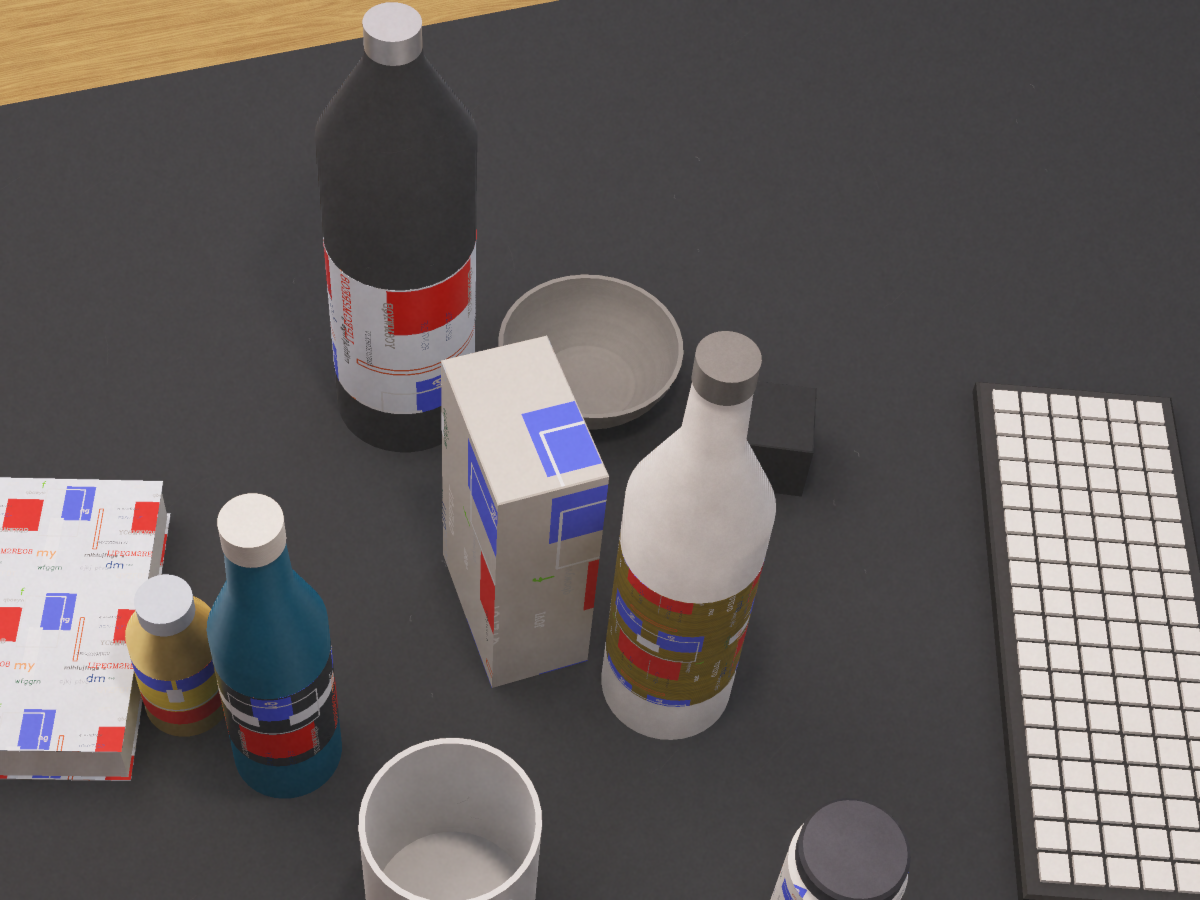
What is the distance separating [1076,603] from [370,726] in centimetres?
42.6

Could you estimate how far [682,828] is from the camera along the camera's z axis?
3.284 feet

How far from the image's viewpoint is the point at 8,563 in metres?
1.032

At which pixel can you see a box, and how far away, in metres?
(520, 508), 0.903 metres

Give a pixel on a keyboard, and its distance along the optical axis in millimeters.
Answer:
[1094,640], 1071 millimeters

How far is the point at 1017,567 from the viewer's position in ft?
3.602

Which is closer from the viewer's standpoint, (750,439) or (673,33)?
(750,439)

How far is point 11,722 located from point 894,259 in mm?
662

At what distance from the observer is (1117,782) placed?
3.334ft

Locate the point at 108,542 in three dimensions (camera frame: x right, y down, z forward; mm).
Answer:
(-285, 54, 1045)

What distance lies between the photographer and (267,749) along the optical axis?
949 mm

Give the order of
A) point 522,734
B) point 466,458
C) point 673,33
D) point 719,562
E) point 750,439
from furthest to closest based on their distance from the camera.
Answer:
point 673,33
point 750,439
point 522,734
point 466,458
point 719,562

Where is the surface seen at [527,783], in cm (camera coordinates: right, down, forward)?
(-3.6, 16.5, 89.2)

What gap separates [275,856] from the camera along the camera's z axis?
976mm

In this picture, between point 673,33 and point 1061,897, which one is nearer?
point 1061,897

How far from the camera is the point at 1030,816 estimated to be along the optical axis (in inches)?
39.51

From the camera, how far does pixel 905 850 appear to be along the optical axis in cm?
88.4

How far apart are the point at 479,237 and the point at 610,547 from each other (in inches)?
10.56

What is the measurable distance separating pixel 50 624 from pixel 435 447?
26.3 centimetres
